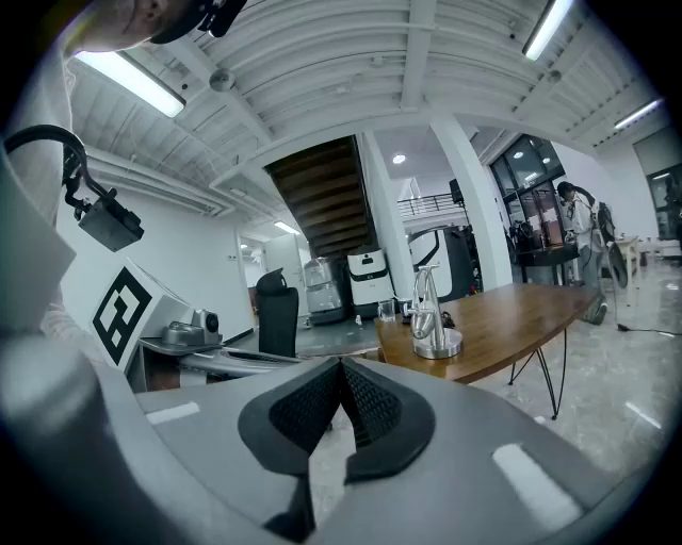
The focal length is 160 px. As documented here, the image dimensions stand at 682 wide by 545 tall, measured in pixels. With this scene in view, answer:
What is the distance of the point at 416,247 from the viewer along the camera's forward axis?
1.789 meters

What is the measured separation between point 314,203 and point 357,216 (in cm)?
78.3

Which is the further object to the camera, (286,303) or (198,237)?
(198,237)

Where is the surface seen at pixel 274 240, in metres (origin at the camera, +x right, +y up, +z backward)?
(-1.568, 0.827, -3.536)

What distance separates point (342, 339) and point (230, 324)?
6.226ft

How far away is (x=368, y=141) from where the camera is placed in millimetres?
1465

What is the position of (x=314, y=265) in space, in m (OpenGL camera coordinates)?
(-0.418, 0.154, -2.471)

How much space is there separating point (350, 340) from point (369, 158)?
2086mm

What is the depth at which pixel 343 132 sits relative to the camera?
145.2 cm

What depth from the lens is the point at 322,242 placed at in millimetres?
3073

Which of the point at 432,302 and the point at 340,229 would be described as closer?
the point at 432,302

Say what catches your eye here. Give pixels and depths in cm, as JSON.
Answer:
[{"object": "lamp", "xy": [433, 320], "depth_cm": 36.4}]

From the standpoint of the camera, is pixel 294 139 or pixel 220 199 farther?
pixel 220 199

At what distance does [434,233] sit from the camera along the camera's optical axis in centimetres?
163.7

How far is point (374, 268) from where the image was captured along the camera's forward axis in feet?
7.061

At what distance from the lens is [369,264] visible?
2.159m

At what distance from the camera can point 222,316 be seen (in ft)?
6.961

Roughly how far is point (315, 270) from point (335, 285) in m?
0.378
